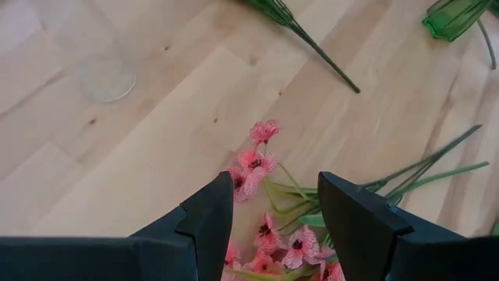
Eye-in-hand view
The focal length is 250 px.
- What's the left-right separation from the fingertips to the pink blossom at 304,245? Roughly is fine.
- 1 inch to the right, approximately.
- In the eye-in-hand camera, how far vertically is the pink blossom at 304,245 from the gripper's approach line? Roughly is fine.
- 3 inches down relative to the gripper axis.
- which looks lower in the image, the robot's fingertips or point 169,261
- Point 169,261 is lower in the image.
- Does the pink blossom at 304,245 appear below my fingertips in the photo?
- Yes.
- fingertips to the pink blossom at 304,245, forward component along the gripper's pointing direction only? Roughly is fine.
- The pink blossom at 304,245 is 2 inches ahead.
